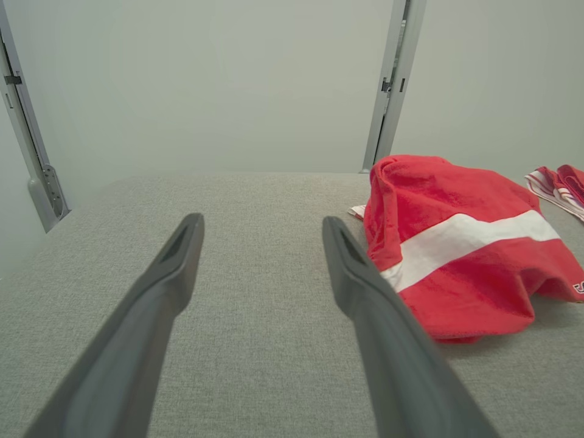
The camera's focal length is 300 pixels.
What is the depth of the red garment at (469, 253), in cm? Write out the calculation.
Real size ≈ 17.2 cm
Edge pixels: (406, 155), (520, 331)
Apparent size = √((520 − 406)² + (331 − 155)²) = 210 px
Depth = focal length × real size / apparent size = 300 × 17.2 / 210 = 24.6 cm
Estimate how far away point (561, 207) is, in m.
0.432
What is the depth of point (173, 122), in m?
0.854
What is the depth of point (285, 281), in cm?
29.5
